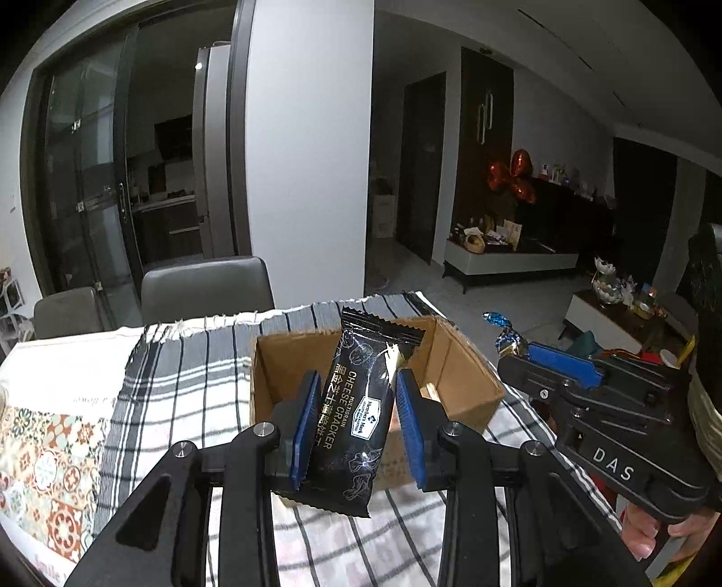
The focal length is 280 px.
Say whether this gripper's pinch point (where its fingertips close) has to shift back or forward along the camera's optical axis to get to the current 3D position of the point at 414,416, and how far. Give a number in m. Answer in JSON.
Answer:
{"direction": "back", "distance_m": 0.042}

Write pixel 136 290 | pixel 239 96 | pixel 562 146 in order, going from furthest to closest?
pixel 562 146 > pixel 136 290 > pixel 239 96

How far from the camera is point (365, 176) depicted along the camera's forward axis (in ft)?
4.167

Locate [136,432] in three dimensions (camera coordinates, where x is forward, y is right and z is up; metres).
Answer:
(0.303, -0.354, -0.200)

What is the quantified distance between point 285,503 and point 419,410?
263 mm

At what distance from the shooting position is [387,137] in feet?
10.197

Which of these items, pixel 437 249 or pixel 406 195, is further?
pixel 406 195

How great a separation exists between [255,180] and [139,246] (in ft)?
8.656

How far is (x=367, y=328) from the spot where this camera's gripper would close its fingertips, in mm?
25

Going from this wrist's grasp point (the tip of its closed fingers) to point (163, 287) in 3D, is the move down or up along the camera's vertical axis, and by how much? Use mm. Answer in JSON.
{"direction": "up", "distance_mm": 85}

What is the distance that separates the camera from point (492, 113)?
73.65 inches

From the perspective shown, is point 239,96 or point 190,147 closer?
point 239,96

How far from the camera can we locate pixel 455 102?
1.904 m

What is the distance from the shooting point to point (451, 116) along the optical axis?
2.015 meters

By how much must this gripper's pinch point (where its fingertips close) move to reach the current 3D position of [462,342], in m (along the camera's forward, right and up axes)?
(0.175, 0.122, -0.006)

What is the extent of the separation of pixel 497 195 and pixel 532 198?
361 mm

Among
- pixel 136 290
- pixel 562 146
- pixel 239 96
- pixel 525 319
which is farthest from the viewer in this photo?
pixel 562 146

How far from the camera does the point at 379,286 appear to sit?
1.900 meters

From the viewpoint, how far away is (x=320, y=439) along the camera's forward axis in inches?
4.16

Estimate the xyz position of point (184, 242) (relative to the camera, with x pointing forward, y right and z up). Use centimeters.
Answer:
(277.3, -205.3, 77.2)

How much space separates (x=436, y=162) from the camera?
8.050 ft

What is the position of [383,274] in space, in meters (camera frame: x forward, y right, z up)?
(2.631, 0.248, 0.314)

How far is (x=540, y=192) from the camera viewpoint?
2275 millimetres

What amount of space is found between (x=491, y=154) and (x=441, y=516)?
2737 millimetres

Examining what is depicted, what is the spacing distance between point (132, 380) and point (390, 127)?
12.158ft

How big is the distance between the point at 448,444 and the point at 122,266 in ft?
5.873

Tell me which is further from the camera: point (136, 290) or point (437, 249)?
point (437, 249)
